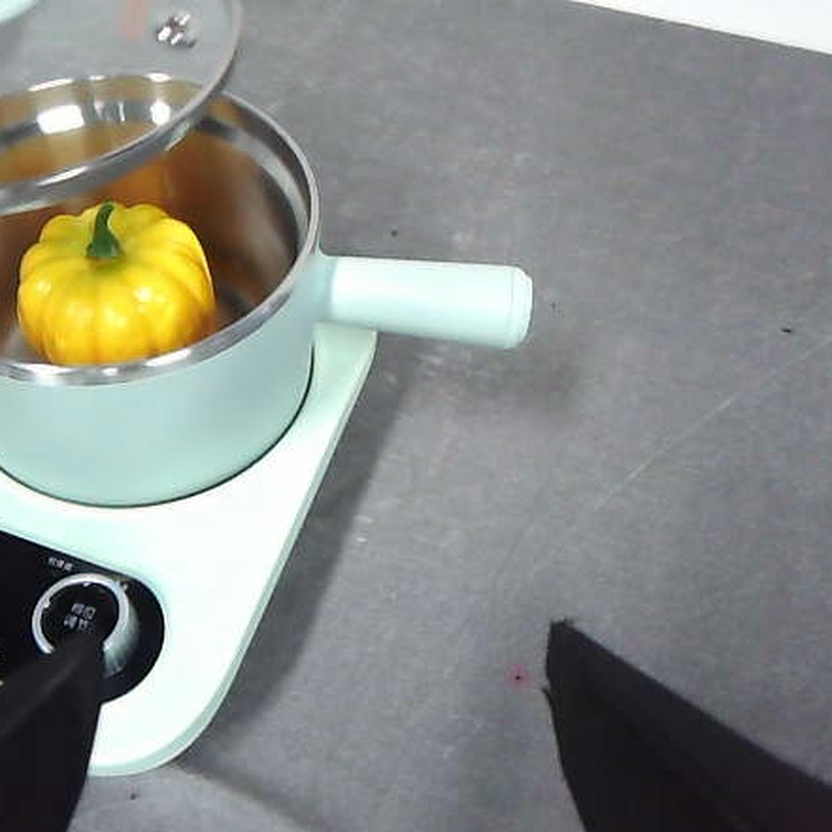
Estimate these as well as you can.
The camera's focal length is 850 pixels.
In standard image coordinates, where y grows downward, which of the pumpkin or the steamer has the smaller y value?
the pumpkin

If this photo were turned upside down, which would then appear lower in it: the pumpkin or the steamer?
the pumpkin

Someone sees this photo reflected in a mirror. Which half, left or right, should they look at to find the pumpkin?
right

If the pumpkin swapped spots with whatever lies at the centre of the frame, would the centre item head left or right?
left

